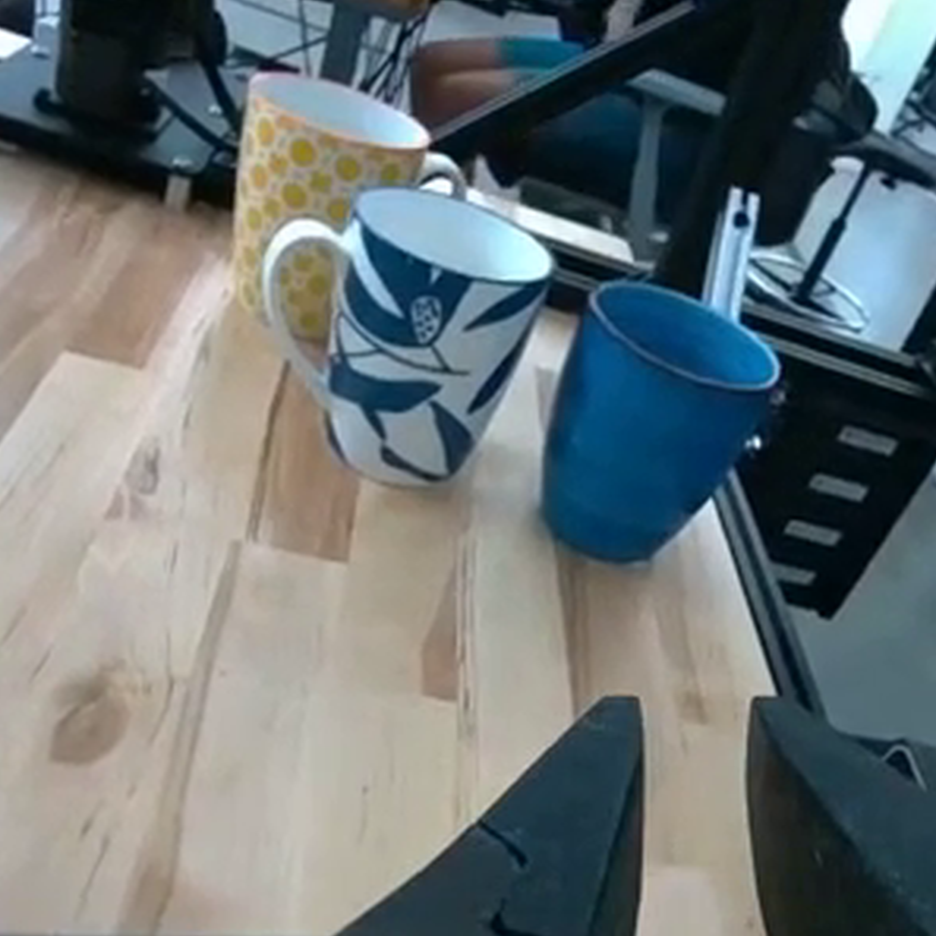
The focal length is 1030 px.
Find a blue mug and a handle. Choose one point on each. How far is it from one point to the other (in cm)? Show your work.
Blue mug: at (666, 379), depth ≈ 39.9 cm
Handle: at (304, 231), depth ≈ 39.1 cm
Gap across the image ≈ 15.0 cm
Depth gap = 39.9 - 39.1 = 0.8 cm
Total distance = √(gap across the image² + depth gap²) = √(15.0² + 0.8²) = 15.0 cm
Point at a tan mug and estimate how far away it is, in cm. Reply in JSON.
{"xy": [332, 146], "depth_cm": 45.9}
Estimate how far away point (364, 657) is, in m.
0.362
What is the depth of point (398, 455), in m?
0.435
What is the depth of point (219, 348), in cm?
48.4
